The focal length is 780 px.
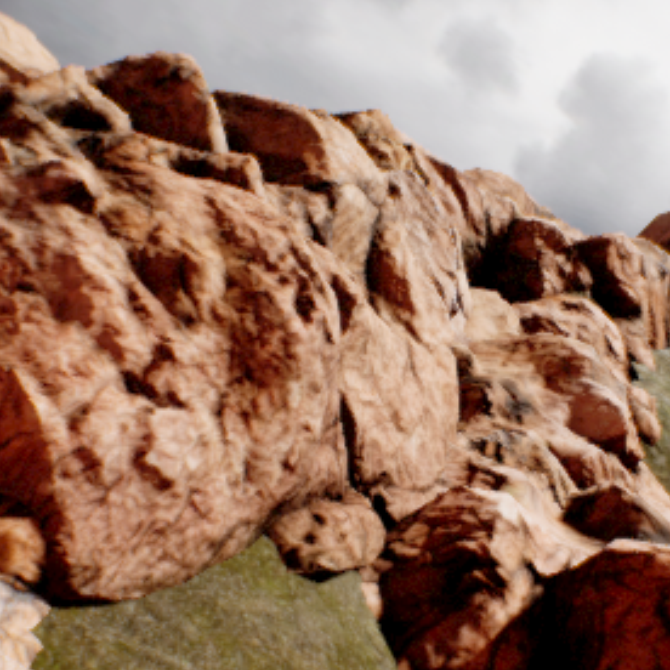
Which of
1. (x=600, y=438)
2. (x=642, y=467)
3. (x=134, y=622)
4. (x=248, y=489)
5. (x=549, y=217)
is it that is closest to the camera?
(x=134, y=622)

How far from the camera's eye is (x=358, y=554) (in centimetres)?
1376

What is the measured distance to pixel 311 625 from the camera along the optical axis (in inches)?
461

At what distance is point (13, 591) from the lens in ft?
33.2

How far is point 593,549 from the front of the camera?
56.9 feet

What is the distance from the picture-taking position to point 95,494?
35.9 feet

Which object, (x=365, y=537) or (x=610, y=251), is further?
(x=610, y=251)

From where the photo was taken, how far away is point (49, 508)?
10596 millimetres

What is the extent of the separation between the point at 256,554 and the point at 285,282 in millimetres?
4601

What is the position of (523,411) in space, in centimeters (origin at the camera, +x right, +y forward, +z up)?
(630, 2492, -257)

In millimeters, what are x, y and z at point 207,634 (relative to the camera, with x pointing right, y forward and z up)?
(-1666, 10744, -4116)

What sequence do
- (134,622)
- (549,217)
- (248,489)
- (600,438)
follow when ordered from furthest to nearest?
1. (549,217)
2. (600,438)
3. (248,489)
4. (134,622)

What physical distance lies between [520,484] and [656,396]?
18.4 meters

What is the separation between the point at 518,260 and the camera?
38.7 metres

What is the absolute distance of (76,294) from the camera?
12.4 meters

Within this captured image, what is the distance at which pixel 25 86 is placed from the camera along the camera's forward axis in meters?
15.5

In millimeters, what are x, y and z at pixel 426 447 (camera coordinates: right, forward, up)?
(2215, 18031, -2693)

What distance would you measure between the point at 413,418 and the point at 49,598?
364 inches

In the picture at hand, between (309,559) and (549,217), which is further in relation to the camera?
(549,217)

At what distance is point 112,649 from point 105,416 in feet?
10.1

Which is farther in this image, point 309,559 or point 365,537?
point 365,537

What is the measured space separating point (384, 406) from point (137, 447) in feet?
22.6

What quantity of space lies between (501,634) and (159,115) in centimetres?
1264
